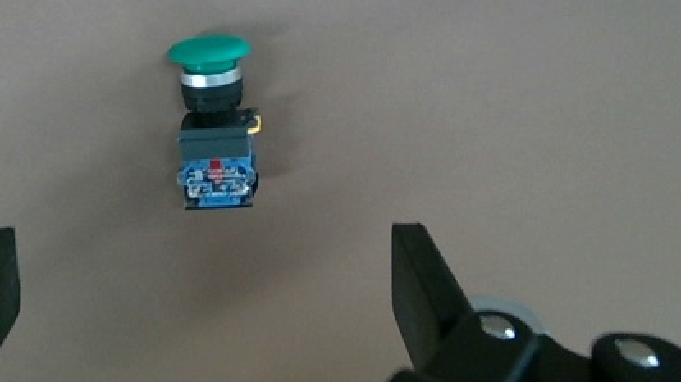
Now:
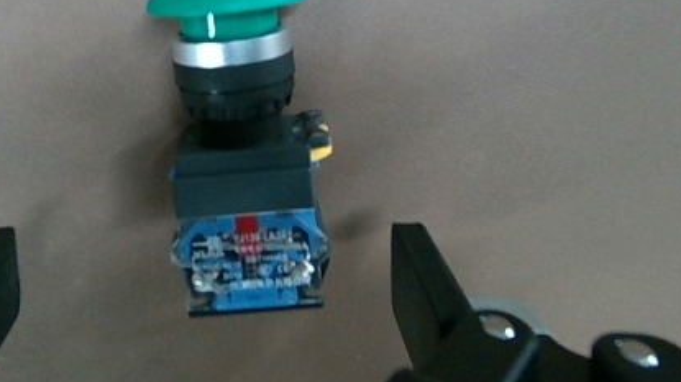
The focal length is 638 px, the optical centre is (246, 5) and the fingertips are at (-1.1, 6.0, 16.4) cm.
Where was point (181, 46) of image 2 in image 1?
[184, 75]
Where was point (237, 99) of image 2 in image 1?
[211, 103]
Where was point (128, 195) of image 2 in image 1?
[153, 150]
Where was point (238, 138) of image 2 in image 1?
[213, 122]
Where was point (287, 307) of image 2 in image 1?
[235, 206]
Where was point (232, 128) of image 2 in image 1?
[209, 117]
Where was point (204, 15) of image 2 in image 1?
[196, 63]
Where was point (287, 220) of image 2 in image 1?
[235, 163]
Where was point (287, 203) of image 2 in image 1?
[235, 154]
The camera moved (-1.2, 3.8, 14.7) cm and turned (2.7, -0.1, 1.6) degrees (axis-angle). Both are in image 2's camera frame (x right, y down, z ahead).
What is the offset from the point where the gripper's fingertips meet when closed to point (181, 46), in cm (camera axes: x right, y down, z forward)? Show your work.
In image 1: (184, 75)
Lens distortion: small
Corrected for the turn = (184, 75) rotated by (-2.7, 0.1, -1.6) degrees = (187, 107)
Shift in y = 107 - 46 = 61 px
Pixels from centre = 107 - 5 = 102 px
Depth = (focal length · move down - pixels from centre · move ahead) / shift = (638 · 3.8 - 102 · 14.7) / 61 = (2424.4 - 1499.4) / 61 = 925 / 61 = 15.2 cm
Right of the camera = (x - centre x) · depth / focal length = (181 - 246) · 15.2 / 638 = -1.5 cm
Down from the camera = (y - centre y) · depth / focal length = (46 - 5) · 15.2 / 638 = 1.0 cm
Offset = (right, down, depth) - fingertips = (-1.5, 1.0, 15.2) - (-1.1, 6.0, 16.4) = (-0.4, -5.0, -1.2) cm
Is that point where the fingertips would close? no
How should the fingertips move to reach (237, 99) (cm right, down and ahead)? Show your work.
In image 1: (211, 103)
Lens distortion: small
Corrected for the turn = (211, 103) rotated by (-2.7, 0.1, -1.6) degrees = (215, 135)
Shift in y = 135 - 99 = 36 px
Pixels from centre = 135 - 5 = 130 px
Depth = (focal length · move down - pixels from centre · move ahead) / shift = (638 · 3.8 - 130 · 14.7) / 36 = (2424.4 - 1911) / 36 = 513.4 / 36 = 14.3 cm
Right of the camera = (x - centre x) · depth / focal length = (237 - 246) · 14.3 / 638 = -0.2 cm
Down from the camera = (y - centre y) · depth / focal length = (99 - 5) · 14.3 / 638 = 2.1 cm
Offset = (right, down, depth) - fingertips = (-0.2, 2.1, 14.3) - (-1.1, 6.0, 16.4) = (0.9, -3.9, -2.1) cm
Is that point where the fingertips would close? no
